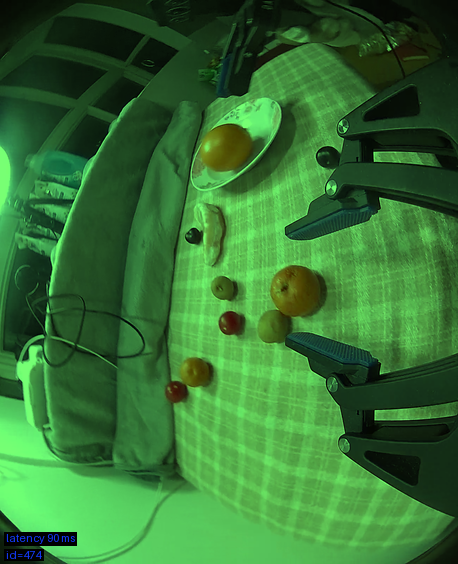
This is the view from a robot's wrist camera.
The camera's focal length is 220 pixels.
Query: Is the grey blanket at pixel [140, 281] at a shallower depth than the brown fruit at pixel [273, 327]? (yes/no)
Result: no
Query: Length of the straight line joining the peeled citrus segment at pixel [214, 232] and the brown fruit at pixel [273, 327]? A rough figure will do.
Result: 0.15 meters
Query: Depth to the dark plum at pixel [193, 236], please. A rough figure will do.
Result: 0.31 meters
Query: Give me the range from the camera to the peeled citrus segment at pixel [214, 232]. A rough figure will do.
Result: 0.27 meters
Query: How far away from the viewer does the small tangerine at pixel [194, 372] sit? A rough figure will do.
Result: 0.23 meters
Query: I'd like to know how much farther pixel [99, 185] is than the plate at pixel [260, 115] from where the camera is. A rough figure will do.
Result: 0.06 meters
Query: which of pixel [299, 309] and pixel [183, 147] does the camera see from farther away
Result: pixel [183, 147]
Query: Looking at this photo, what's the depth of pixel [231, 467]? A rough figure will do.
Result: 0.19 meters
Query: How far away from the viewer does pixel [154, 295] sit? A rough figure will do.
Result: 0.32 meters
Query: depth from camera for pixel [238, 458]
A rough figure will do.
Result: 0.19 meters
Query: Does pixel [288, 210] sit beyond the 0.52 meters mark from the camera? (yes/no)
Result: no
